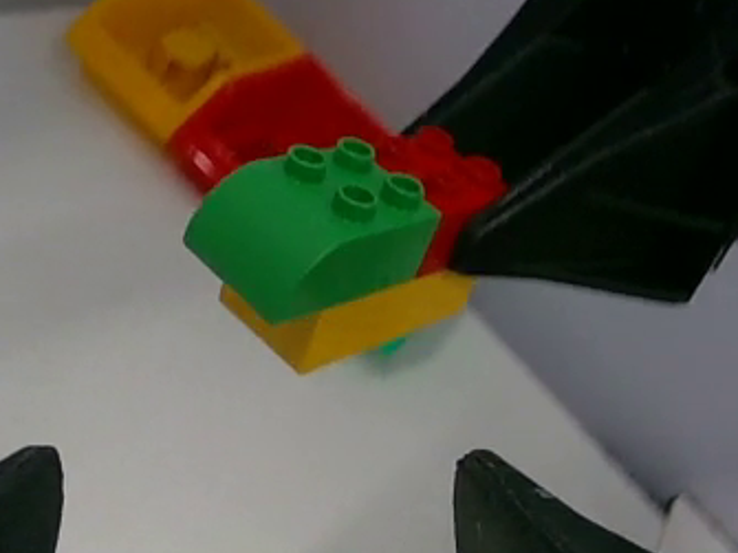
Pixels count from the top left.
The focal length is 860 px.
From the viewpoint of this photo, the surface at (424, 468) is sixty-five centimetres away.
Measured point to point, the surface at (78, 514) and the surface at (245, 410) are fifteen centimetres apart.
The 3D distance between the surface at (424, 468) and the surface at (721, 479) comes to thirty-five centimetres.
The camera sees the surface at (615, 153) at a depth of twenty-two centimetres.
Weighing the surface at (721, 479) against the surface at (78, 514) for camera distance, the nearer is the surface at (78, 514).
The scene depth at the surface at (635, 265) is twenty-five centimetres.
From the lens, the surface at (245, 410) is about fifty-seven centimetres away.
